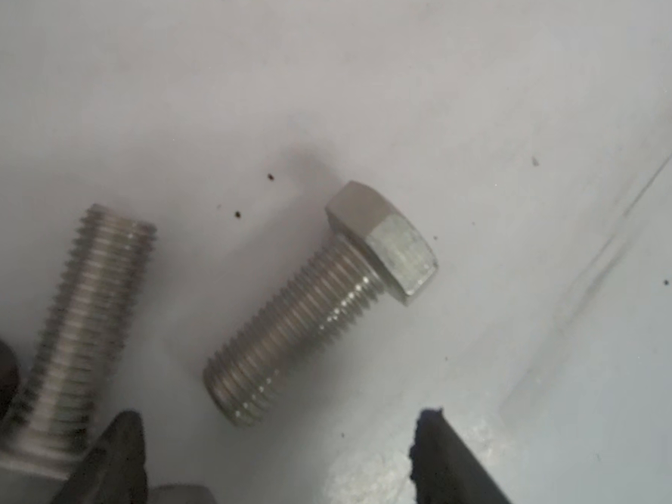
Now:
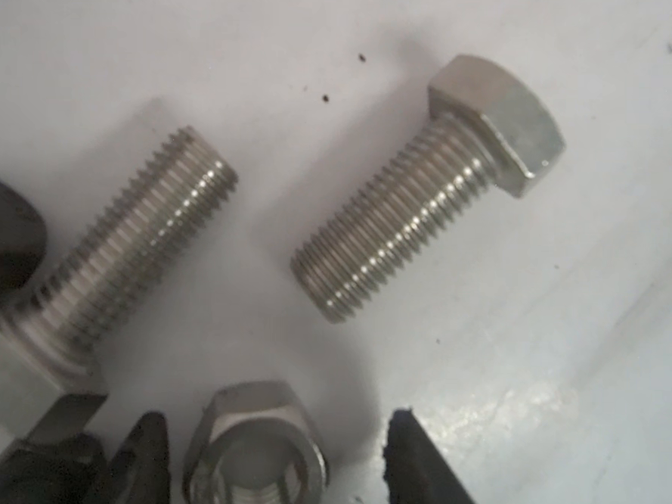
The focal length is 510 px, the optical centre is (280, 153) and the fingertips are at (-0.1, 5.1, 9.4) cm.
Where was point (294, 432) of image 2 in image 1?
out of view
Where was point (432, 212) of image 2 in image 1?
[328, 325]
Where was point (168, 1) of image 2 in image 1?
[91, 129]
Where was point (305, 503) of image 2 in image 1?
out of view
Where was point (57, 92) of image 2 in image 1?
out of view
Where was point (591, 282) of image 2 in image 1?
[476, 371]
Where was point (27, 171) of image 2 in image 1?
out of view
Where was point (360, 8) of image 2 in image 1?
[267, 133]
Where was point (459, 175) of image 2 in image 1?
[350, 291]
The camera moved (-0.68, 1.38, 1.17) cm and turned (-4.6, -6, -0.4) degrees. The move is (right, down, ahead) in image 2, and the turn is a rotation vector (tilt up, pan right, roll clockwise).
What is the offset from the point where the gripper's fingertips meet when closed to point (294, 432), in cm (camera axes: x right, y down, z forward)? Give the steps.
Match in image 1: out of view, so can't triangulate
Estimated depth ≈ 9.0 cm
Right of the camera ≈ 0.2 cm
Down from the camera ≈ 4.6 cm
Offset = (right, down, depth) - fingertips = (0.2, 4.6, 9.0) - (-0.1, 5.1, 9.4) = (0.3, -0.5, -0.4) cm
Between the fingers? yes
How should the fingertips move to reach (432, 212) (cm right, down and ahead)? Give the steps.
Match in image 1: (328, 325)
Lens distortion: small, but non-square pixels can throw off triangulation
Estimated depth ≈ 8.8 cm
Right of the camera = (x - centre x) · depth / focal length = (432 - 280) · 8.8 / 510 = 2.6 cm
Down from the camera = (y - centre y) · depth / focal length = (212 - 153) · 8.8 / 510 = 1.0 cm
Offset = (right, down, depth) - fingertips = (2.6, 1.0, 8.8) - (-0.1, 5.1, 9.4) = (2.7, -4.1, -0.6) cm
Between the fingers? no
